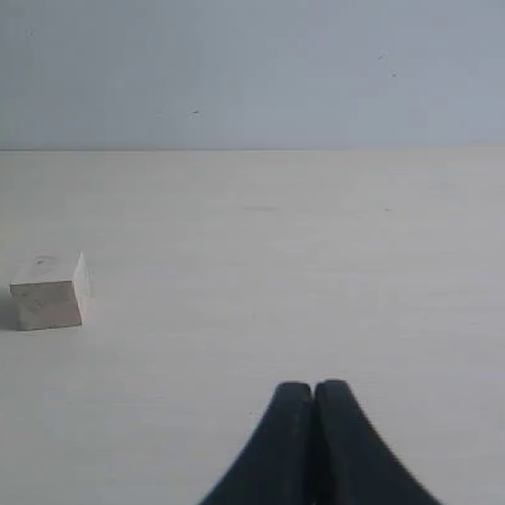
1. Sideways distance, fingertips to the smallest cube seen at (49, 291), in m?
Left: 0.170 metres.
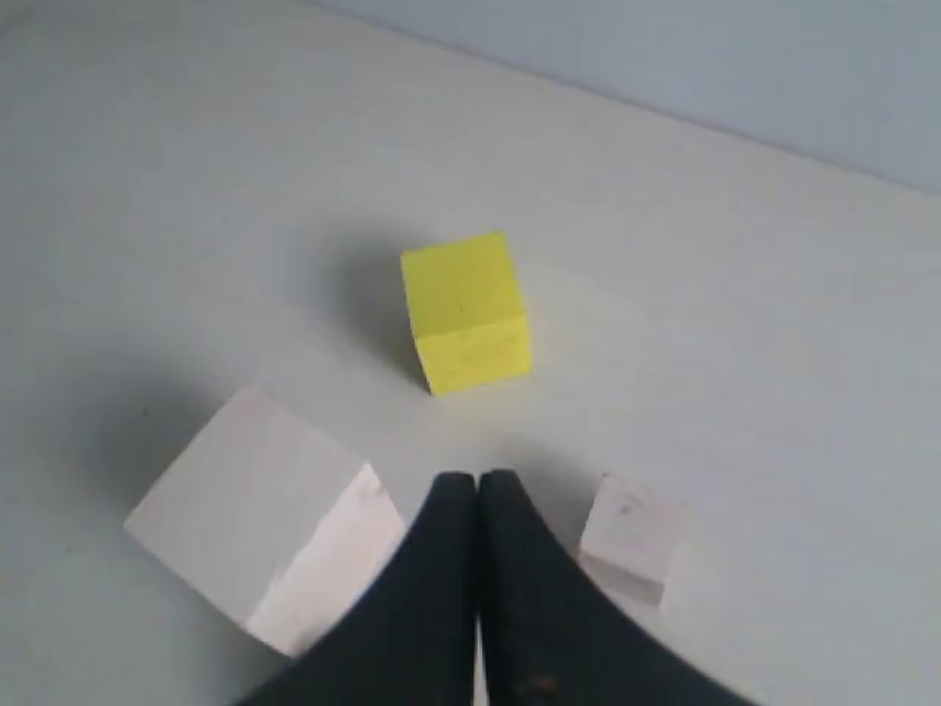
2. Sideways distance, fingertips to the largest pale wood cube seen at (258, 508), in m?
Left: 0.091 metres.
